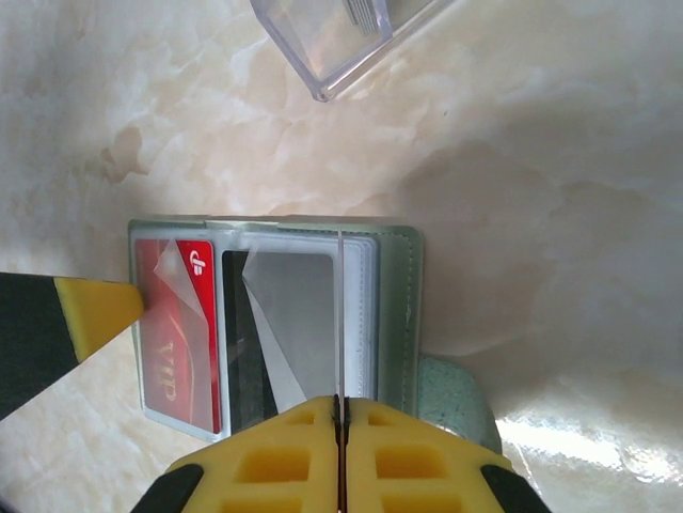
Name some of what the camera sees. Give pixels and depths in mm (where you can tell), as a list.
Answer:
- dark card (248, 342): 168 mm
- clear box (342, 32)
- red credit card (183, 332): 192 mm

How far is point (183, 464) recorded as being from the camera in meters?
0.064

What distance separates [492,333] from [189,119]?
156 mm

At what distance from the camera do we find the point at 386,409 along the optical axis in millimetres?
82

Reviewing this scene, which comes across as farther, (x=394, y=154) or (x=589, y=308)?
(x=394, y=154)

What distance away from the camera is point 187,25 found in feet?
0.602

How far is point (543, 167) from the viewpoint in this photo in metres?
0.112

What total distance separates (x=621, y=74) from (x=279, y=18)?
0.378 feet

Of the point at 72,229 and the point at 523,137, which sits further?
the point at 72,229

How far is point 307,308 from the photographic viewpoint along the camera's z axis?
14.7cm

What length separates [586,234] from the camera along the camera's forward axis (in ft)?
0.354

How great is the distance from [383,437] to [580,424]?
0.073m

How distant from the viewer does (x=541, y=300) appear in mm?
116

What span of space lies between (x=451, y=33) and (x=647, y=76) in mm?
52

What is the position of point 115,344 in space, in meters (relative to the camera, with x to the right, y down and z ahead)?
(-0.133, 0.049, 0.245)

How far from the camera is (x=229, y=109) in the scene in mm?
174

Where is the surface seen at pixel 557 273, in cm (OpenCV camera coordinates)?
(5.8, 0.3, 11.3)
